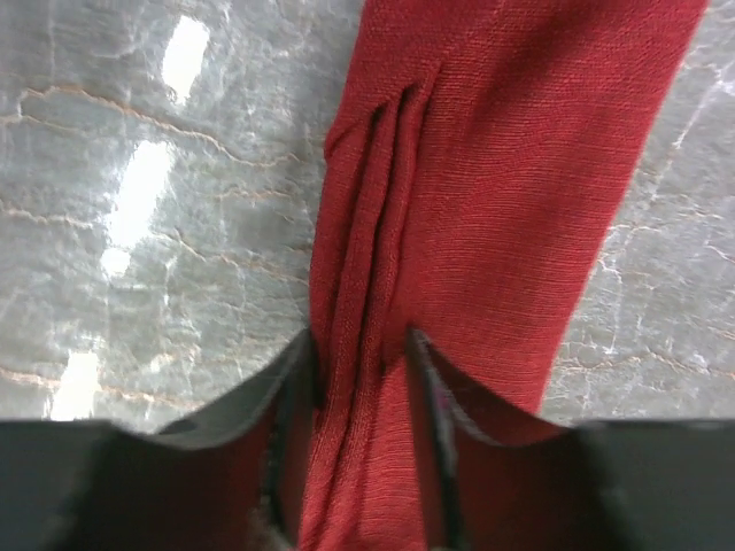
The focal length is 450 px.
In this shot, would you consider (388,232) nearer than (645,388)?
Yes

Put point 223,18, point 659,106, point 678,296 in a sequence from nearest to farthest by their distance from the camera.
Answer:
point 223,18, point 659,106, point 678,296

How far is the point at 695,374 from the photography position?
0.18 metres

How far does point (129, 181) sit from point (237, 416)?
0.271 ft

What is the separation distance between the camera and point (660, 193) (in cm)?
15.0

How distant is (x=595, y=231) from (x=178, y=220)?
132 mm

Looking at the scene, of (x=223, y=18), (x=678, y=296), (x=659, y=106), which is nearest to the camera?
(x=223, y=18)

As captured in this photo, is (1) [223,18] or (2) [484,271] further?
(2) [484,271]

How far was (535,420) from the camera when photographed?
0.08m

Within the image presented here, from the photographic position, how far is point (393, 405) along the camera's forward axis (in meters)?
0.16

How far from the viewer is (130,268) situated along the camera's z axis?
13.6cm

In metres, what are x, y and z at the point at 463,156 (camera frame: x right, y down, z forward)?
(0.029, -0.036, 0.133)

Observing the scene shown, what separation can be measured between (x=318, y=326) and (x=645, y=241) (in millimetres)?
118

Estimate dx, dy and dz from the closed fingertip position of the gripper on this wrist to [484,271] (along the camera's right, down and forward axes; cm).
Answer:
(4.1, -2.2, 0.1)

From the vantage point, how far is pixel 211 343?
0.490 ft

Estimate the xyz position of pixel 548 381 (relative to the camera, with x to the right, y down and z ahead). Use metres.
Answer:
(0.071, 0.041, 0.173)

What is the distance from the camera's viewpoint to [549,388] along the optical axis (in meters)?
0.18

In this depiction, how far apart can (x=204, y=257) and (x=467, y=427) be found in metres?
0.10

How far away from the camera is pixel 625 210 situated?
0.494ft

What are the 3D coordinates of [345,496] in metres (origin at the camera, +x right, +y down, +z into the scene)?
(-0.008, 0.083, 0.169)

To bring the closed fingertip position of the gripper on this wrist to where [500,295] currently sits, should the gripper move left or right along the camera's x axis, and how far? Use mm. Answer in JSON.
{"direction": "right", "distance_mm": 48}

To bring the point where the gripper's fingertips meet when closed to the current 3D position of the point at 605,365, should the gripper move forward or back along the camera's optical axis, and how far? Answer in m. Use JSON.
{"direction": "forward", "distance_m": 0.027}

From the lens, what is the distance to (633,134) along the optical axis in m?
0.14

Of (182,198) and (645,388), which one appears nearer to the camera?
(182,198)

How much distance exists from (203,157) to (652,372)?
18.6 centimetres

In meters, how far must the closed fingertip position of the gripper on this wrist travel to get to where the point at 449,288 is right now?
0.03

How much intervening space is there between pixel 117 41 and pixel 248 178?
0.151 ft
